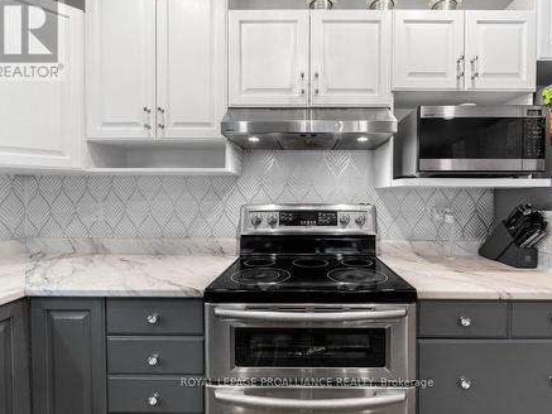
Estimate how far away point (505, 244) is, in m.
1.675
